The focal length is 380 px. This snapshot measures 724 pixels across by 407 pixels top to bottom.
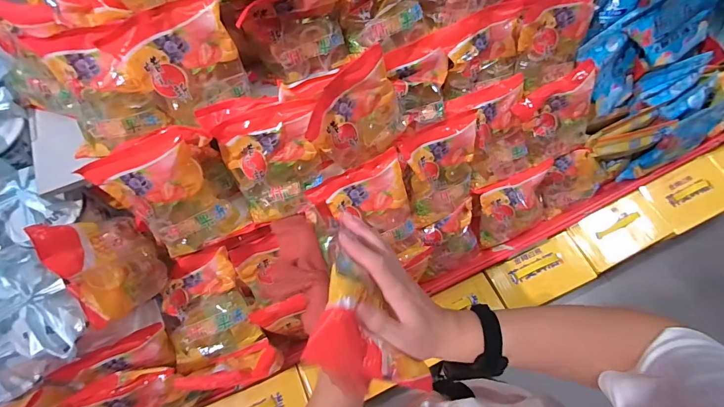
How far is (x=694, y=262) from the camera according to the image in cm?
138.3

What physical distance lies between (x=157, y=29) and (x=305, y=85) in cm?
21.5

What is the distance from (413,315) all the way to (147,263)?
461 millimetres

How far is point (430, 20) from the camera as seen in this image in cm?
69.4

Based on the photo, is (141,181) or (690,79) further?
(690,79)

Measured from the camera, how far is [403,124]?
68.5 centimetres

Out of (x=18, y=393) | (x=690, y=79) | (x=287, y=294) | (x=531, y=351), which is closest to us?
(x=287, y=294)

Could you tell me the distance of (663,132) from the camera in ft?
2.423

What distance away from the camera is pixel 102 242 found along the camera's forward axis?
585 mm

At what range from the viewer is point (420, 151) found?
2.186 ft

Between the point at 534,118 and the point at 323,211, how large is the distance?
0.433 m

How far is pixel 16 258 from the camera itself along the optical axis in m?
0.693

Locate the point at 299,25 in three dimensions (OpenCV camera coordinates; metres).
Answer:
(-0.098, -0.282, 0.606)

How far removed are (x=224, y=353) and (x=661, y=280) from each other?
1658mm

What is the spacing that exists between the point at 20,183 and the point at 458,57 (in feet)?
2.480

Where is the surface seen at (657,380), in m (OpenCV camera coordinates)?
(0.269, 0.161, 0.347)

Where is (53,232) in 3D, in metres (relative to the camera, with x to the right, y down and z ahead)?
(-0.433, 0.041, 0.537)

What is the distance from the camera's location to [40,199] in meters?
0.604

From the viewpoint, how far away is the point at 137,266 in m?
0.607

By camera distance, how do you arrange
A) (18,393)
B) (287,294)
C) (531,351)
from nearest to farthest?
1. (287,294)
2. (531,351)
3. (18,393)

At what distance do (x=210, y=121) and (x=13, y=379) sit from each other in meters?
0.541

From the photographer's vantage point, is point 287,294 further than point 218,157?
No

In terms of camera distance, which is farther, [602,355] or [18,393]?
[18,393]
